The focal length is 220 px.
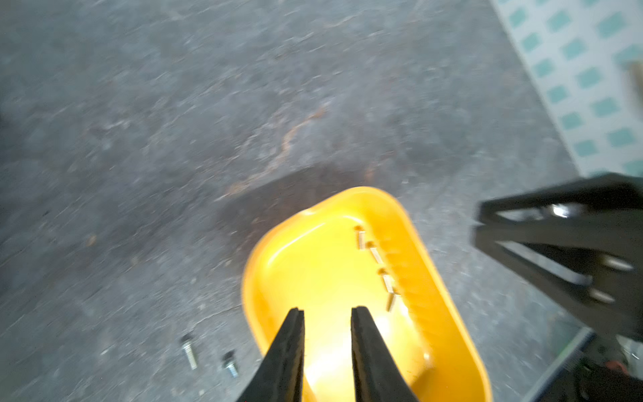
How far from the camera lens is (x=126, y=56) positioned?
241 millimetres

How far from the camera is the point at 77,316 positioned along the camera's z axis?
0.19m

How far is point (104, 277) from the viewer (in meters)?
0.20

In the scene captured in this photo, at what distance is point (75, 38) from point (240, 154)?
0.645 ft

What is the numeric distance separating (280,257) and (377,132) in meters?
0.20

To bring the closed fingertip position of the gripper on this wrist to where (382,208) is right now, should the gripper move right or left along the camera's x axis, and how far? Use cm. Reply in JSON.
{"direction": "right", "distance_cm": 6.4}

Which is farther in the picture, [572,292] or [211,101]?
[211,101]

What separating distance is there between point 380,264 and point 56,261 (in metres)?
0.31

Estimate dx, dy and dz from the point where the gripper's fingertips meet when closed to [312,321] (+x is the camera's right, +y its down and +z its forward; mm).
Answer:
(-11, 72, 140)

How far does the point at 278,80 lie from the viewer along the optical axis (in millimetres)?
284

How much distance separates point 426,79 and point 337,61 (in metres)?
0.15

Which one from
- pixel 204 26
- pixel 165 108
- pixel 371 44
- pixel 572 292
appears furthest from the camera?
pixel 371 44

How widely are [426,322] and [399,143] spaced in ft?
0.70

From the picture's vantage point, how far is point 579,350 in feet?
1.07

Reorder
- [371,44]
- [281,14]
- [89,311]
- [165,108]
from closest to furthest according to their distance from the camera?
1. [89,311]
2. [165,108]
3. [281,14]
4. [371,44]

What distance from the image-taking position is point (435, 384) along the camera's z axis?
248mm

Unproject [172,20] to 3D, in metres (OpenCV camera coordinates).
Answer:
(-0.176, -0.192, 0.262)

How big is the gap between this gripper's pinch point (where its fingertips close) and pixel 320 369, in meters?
0.17

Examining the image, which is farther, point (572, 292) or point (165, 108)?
point (165, 108)

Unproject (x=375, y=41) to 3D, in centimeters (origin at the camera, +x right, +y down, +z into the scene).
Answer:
(7.9, -22.0, 34.1)

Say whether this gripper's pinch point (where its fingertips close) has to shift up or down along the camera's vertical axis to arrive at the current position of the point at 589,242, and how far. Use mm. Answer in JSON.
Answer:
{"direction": "up", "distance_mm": 27}

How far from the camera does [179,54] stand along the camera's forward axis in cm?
25.7

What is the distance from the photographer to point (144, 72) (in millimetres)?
243

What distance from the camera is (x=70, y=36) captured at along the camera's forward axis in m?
0.23

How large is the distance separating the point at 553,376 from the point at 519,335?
75mm

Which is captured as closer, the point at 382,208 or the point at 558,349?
the point at 382,208

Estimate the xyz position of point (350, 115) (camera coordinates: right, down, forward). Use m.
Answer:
(0.038, -0.102, 0.303)
